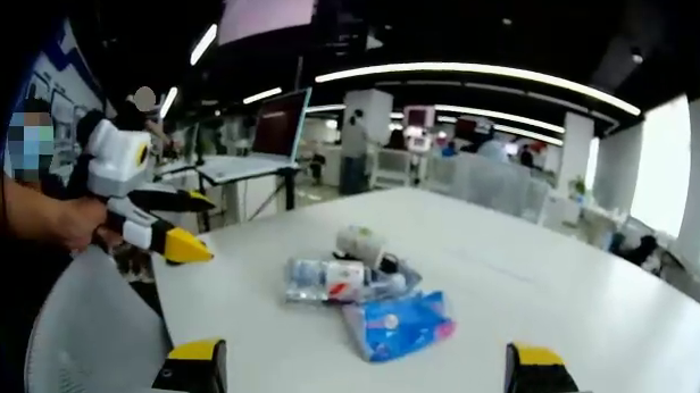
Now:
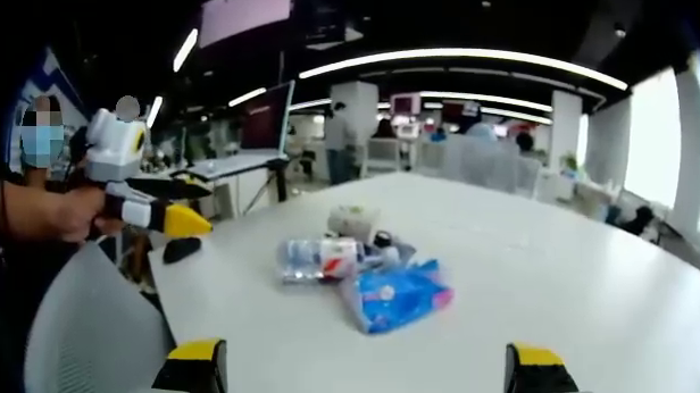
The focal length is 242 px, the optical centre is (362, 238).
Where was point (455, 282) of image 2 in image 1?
[458, 313]
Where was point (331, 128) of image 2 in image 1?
[347, 136]
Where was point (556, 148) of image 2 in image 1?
[565, 170]
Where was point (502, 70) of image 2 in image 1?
[518, 89]
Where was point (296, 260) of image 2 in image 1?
[301, 280]
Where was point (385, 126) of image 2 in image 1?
[397, 137]
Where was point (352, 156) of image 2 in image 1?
[363, 165]
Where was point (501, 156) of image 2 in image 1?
[510, 176]
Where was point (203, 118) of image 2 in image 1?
[217, 113]
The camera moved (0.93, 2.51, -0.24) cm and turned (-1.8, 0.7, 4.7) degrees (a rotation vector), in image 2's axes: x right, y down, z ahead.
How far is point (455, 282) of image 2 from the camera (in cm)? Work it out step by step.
Same point in image 1: (458, 313)
Lens distortion: too large to triangulate
Estimated depth ≈ 35.8 cm
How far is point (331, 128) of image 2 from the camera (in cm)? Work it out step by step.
Same point in image 1: (347, 136)
Lens distortion: too large to triangulate
Estimated depth ≈ 383.0 cm
